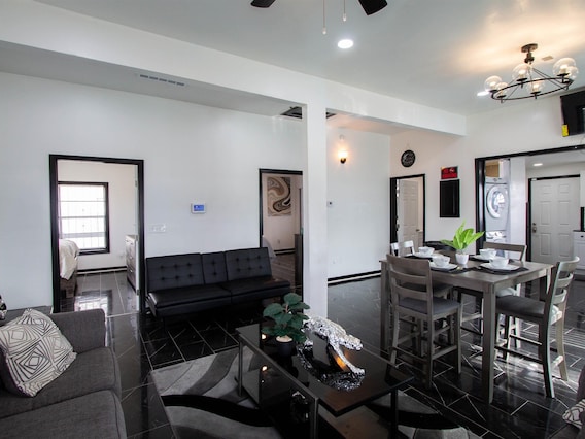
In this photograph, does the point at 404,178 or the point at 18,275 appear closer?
the point at 18,275

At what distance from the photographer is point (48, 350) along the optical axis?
1.84 m

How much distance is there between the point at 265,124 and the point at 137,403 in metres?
4.27

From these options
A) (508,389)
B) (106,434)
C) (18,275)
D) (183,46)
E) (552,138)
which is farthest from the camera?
(552,138)

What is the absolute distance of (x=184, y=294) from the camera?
3936 mm

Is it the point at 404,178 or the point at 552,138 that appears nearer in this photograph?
the point at 552,138

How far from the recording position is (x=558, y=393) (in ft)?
8.14

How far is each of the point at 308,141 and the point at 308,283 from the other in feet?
5.68

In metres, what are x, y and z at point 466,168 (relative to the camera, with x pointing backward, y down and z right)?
(-5.88, -0.93, 3.16)

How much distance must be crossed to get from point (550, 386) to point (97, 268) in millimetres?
8294

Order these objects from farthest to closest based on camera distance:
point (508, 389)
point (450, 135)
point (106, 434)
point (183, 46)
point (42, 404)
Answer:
point (450, 135), point (183, 46), point (508, 389), point (42, 404), point (106, 434)

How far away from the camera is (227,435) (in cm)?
207

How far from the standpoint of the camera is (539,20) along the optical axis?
9.50 feet

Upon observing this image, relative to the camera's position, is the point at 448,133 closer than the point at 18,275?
No

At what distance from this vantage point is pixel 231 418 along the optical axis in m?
2.23

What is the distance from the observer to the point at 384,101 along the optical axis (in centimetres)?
471

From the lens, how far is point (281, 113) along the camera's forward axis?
5295 millimetres

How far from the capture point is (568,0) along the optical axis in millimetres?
2604

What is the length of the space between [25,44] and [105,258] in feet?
20.0

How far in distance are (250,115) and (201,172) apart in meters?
1.27

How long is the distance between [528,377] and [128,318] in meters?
4.43

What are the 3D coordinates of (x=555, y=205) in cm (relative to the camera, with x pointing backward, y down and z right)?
(-749, -32, 609)

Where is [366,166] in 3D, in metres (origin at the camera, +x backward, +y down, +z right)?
(-6.72, -1.11, 1.54)
